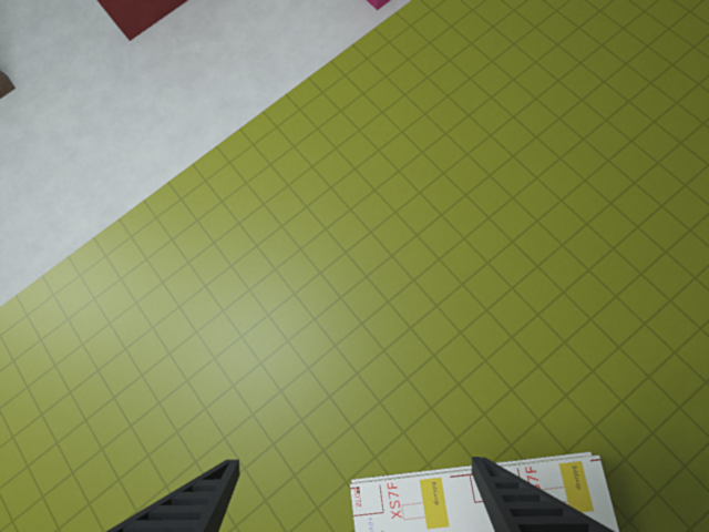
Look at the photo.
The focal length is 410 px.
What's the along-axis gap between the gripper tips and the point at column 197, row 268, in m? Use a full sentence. Along where the gripper points, the separation between its tips and the point at column 197, row 268 is 0.31m.
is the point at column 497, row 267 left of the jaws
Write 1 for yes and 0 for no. 0
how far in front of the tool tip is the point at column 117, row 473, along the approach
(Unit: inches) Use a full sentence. Along the tool axis, the point at column 117, row 473 sits beyond the tool tip by 9in.
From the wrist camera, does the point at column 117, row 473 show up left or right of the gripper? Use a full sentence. For alignment with the point at column 117, row 473, the direction of travel is left.
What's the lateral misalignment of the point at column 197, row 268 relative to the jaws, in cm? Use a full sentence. Relative to the jaws, the side-to-side position of the point at column 197, row 268 is 16cm left.
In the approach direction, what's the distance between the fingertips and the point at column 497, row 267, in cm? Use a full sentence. The gripper's remaining advance to be level with the point at column 497, row 267 is 28cm.
